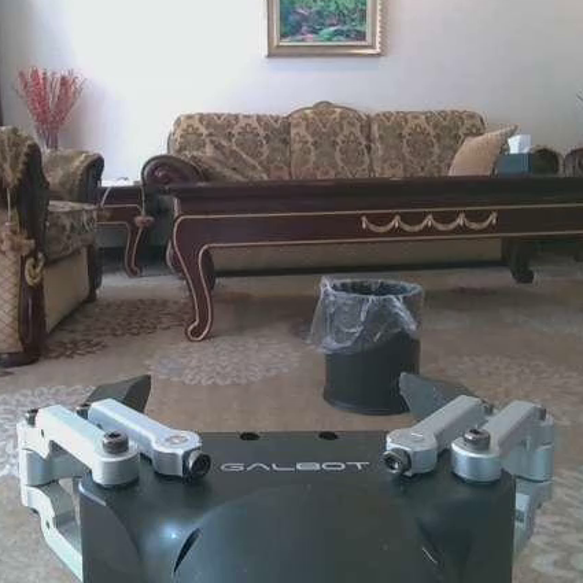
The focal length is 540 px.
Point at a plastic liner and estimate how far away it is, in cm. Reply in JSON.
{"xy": [361, 314], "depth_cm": 115.6}
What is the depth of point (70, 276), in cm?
197.9
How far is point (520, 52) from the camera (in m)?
3.702
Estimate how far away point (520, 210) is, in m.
1.758
